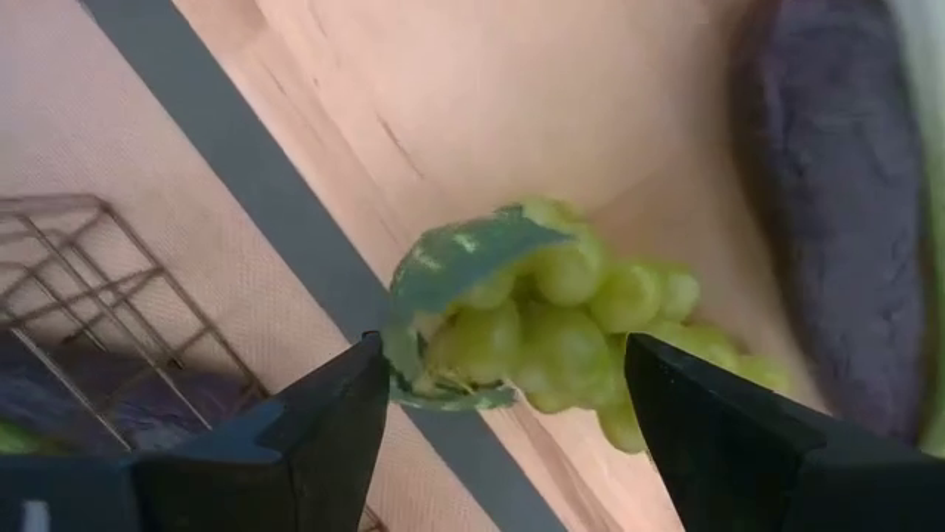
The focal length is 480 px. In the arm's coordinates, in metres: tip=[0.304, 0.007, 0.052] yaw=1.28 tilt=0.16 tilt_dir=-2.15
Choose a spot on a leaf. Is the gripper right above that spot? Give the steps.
Leaf: pixel (459, 281)
Spot straight below the gripper: (518, 340)
Offset right in the image ≈ -0.011 m
Offset up in the image ≈ 0.020 m
Image right, in the arm's axes = (cos(yaw), sin(yaw)) = (cos(1.28), sin(1.28)) = (0.287, 0.958)
Image up, in the arm's axes = (-sin(yaw), cos(yaw)) = (-0.958, 0.287)
Move = offset right × image right + offset up × image up = -0.011 × (0.287, 0.958) + 0.020 × (-0.958, 0.287) = (-0.022, -0.005) m
Target = tip + move = (0.304, 0.007) + (-0.022, -0.005) = (0.282, 0.002) m
Length of the move = √((-0.022)² + (-0.005)²) = 0.023 m
Lined up (within 0.02 m)? 0.023 ≥ 0.02, so no
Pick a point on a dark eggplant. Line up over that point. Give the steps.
Dark eggplant: pixel (827, 192)
Spot straight below the gripper: (518, 340)
Offset right in the image ≈ 0.076 m
Offset up in the image ≈ 0.033 m
Image right, in the arm's axes = (cos(yaw), sin(yaw)) = (cos(1.28), sin(1.28)) = (0.287, 0.958)
Image up, in the arm's axes = (-sin(yaw), cos(yaw)) = (-0.958, 0.287)
Move = offset right × image right + offset up × image up = 0.076 × (0.287, 0.958) + 0.033 × (-0.958, 0.287) = (-0.010, 0.082) m
Target = tip + move = (0.304, 0.007) + (-0.010, 0.082) = (0.294, 0.089) m
Length of the move = √((-0.010)² + 0.082²) = 0.083 m
Lined up already (within 0.02 m)? 0.083 ≥ 0.02, so no
